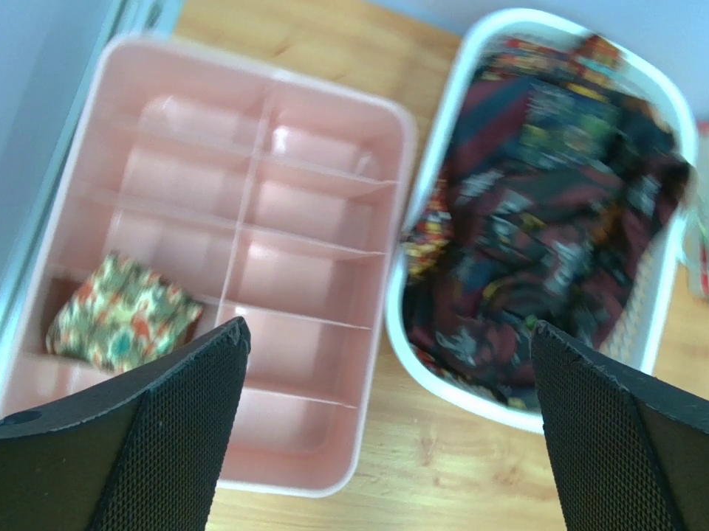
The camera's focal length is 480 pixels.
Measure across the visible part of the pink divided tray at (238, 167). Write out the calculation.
Physical span ≈ 23.9 cm
Edges: (49, 221), (382, 314)
Span in the image = sqrt((382 - 49)^2 + (314 - 221)^2) = 346 px
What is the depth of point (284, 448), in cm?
41.7
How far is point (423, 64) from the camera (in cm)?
50.2
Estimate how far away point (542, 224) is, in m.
0.404
